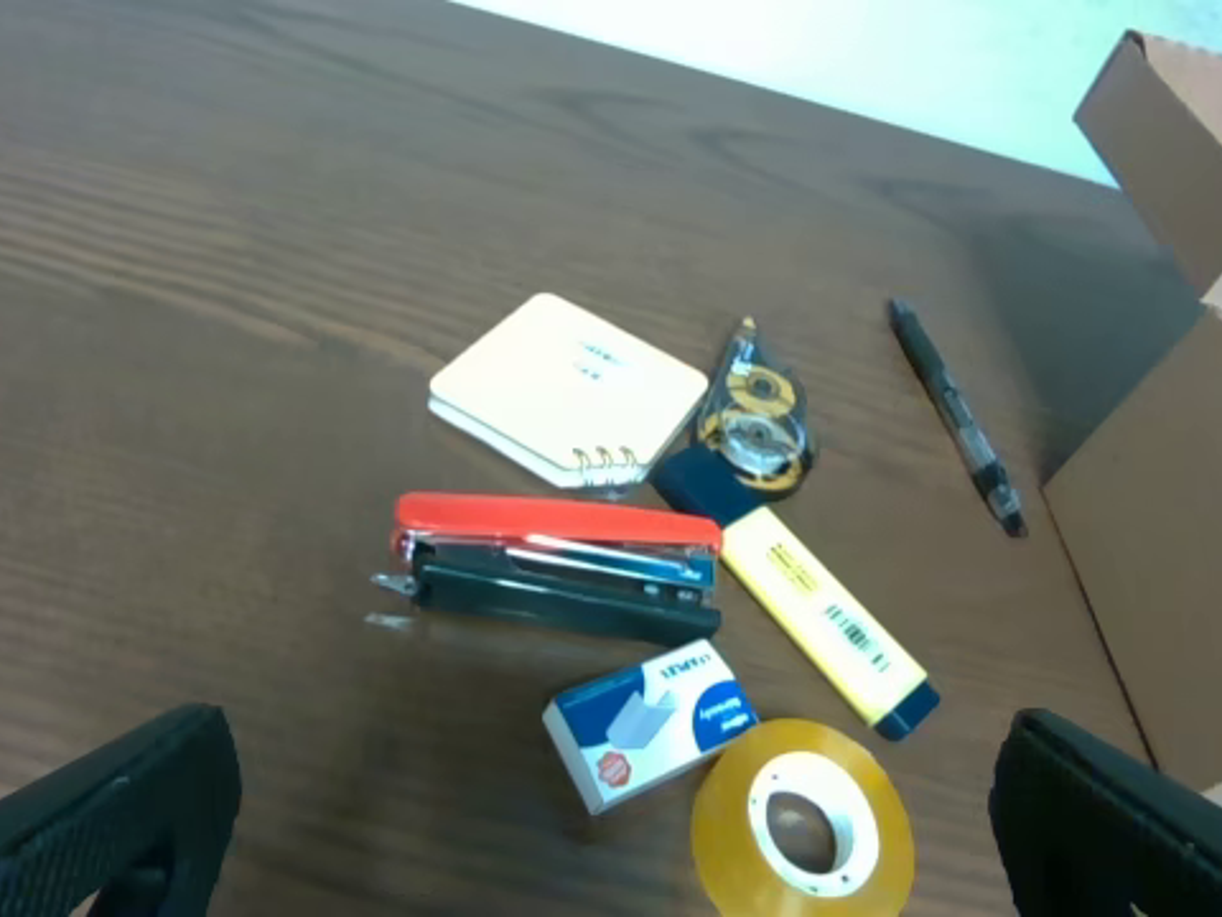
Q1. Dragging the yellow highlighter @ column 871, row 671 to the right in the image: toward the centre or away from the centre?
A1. away from the centre

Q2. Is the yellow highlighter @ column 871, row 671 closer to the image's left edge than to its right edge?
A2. no

